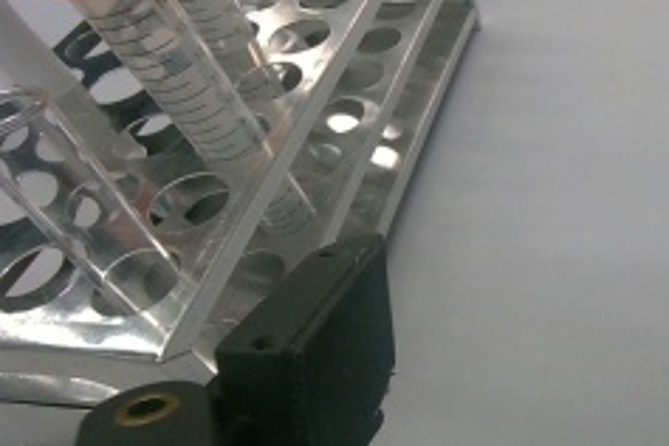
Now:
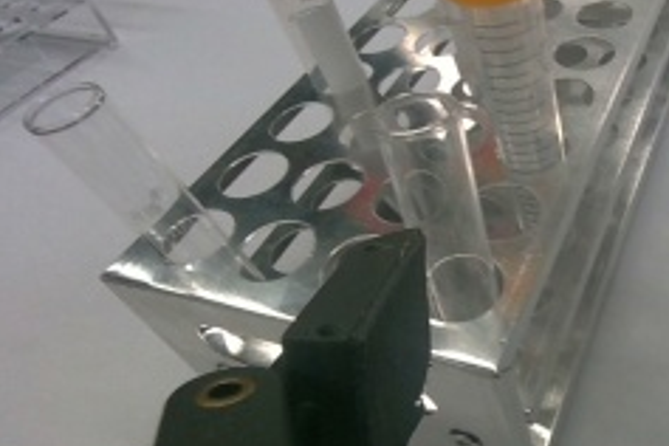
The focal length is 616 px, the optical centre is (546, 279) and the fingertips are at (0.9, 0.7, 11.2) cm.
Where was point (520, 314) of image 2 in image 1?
[196, 298]
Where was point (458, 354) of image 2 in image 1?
[124, 345]
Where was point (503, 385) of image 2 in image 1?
[181, 368]
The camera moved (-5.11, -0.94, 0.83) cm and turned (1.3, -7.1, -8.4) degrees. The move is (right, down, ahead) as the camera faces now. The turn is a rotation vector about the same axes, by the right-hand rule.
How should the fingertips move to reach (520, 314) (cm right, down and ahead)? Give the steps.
Same point in image 1: (196, 298)
Lens distortion: small
Without the rotation = (196, 298) rotated by (-1.3, 7.1, 8.4) degrees = (290, 267)
Parallax in x = 290 - 520 = -230 px
Pixels from centre = 290 - 546 = -256 px
Depth = (focal length * move right - pixels from centre * move ahead) / parallax = (616 * (-5.11) - (-256) * 0.83) / (-230) = (-3147.76 - (-212.48)) / (-230) = -2935.28 / (-230) = 12.8 cm
Right of the camera = (x - centre x) * depth / focal length = (520 - 546) * 12.8 / 616 = -0.5 cm
Down from the camera = (y - centre y) * depth / focal length = (314 - 279) * 12.8 / 616 = 0.7 cm
From the fingertips = (right, down, depth) - fingertips = (-0.5, 0.7, 12.8) - (0.9, 0.7, 11.2) = (-1.4, 0.0, 1.6) cm
Would closing now pinch that exact spot? maybe
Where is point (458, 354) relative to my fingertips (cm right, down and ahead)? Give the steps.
Same point in image 1: (124, 345)
Lens distortion: small
Without the rotation = (124, 345) rotated by (-1.3, 7.1, 8.4) degrees = (222, 301)
Parallax in x = 222 - 458 = -236 px
Pixels from centre = 222 - 546 = -324 px
Depth = (focal length * move right - pixels from centre * move ahead) / parallax = (616 * (-5.11) - (-324) * 0.83) / (-236) = (-3147.76 - (-268.92)) / (-236) = -2878.84 / (-236) = 12.2 cm
Right of the camera = (x - centre x) * depth / focal length = (458 - 546) * 12.2 / 616 = -1.7 cm
Down from the camera = (y - centre y) * depth / focal length = (354 - 279) * 12.2 / 616 = 1.5 cm
From the fingertips = (right, down, depth) - fingertips = (-1.7, 1.5, 12.2) - (0.9, 0.7, 11.2) = (-2.6, 0.8, 1.0) cm
Would closing now pinch that exact spot? maybe
